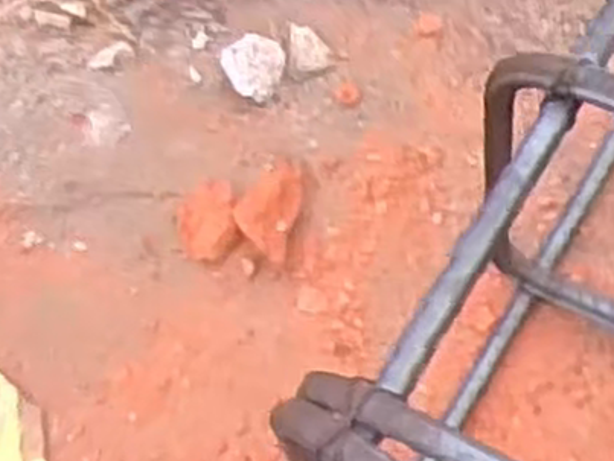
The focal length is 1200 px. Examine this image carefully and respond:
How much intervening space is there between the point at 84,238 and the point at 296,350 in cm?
11.1

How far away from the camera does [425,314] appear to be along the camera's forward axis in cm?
33.0

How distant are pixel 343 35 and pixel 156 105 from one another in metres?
0.09

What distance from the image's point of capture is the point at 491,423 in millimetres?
501

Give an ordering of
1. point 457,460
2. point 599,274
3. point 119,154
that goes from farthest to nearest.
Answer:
point 119,154 > point 599,274 > point 457,460

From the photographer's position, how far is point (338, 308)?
1.748 feet

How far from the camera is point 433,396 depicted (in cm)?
51.1

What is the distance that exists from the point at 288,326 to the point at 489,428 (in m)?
0.10

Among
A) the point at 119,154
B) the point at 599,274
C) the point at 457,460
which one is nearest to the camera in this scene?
the point at 457,460

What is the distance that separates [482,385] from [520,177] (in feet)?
0.59

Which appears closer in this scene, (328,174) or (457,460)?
(457,460)

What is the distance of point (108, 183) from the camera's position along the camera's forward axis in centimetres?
56.7

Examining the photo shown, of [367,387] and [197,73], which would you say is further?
[197,73]

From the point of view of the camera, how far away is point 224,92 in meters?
0.57

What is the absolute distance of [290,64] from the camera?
1.852ft

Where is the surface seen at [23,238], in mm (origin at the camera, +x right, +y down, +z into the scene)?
(-126, 3, 554)

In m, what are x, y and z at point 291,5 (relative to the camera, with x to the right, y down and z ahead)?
(-0.007, -0.108, 0.577)

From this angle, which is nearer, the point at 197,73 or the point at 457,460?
the point at 457,460

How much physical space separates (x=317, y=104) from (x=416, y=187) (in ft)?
0.21

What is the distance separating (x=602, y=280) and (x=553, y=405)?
0.06 m

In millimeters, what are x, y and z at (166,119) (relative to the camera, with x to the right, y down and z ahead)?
(-65, -52, 567)

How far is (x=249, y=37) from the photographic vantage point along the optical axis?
56.0cm

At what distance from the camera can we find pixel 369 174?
550mm
